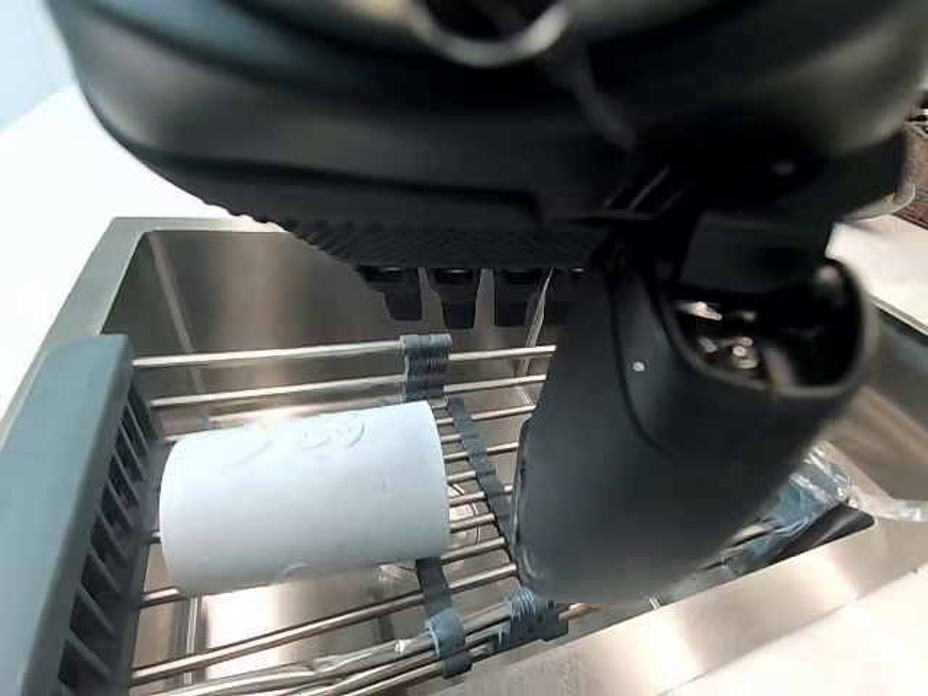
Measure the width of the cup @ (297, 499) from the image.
7.2 cm
